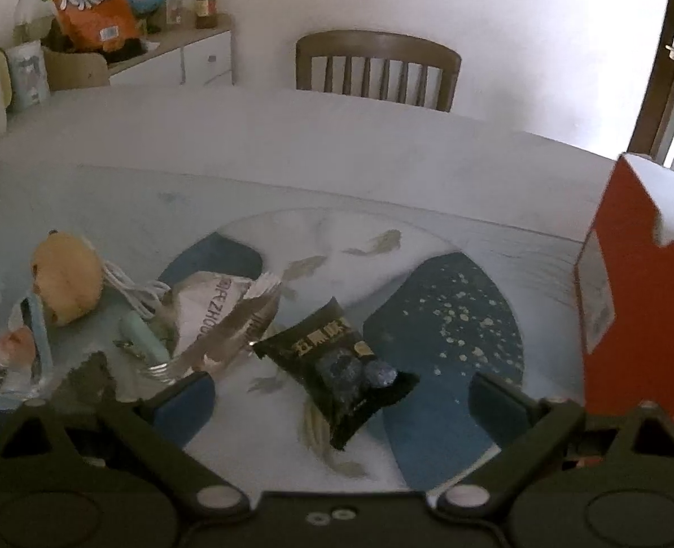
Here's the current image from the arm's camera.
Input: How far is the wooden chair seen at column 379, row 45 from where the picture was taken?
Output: 103.3 cm or so.
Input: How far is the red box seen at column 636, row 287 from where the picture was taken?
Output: 18.7 cm or so.
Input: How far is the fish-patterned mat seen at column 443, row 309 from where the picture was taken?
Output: 27.0 cm or so.
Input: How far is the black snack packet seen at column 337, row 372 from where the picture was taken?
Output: 19.2 cm or so.
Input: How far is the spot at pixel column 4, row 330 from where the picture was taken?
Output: 22.4 cm or so.
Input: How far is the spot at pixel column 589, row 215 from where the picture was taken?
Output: 38.6 cm or so.
